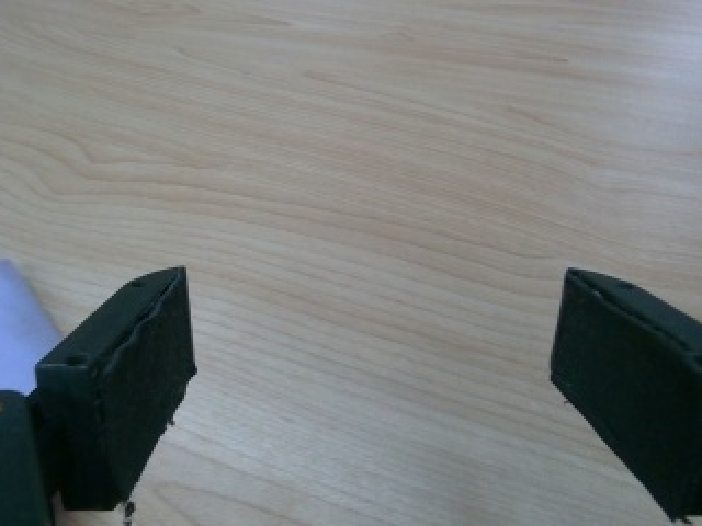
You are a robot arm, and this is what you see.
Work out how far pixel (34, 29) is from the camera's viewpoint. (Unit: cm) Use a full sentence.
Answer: The camera sees pixel (34, 29) at a depth of 32.3 centimetres.
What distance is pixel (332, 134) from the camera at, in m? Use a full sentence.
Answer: Relative to the camera, pixel (332, 134) sits at a depth of 0.240 metres.
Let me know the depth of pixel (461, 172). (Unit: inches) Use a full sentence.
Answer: In camera coordinates, pixel (461, 172) has a depth of 8.7 inches.
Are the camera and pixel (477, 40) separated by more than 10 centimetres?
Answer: Yes.
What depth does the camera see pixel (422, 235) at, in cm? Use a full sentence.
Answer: The camera sees pixel (422, 235) at a depth of 19.8 centimetres.
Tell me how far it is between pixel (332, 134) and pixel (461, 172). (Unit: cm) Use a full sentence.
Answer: The 3D distance between pixel (332, 134) and pixel (461, 172) comes to 6.7 centimetres.
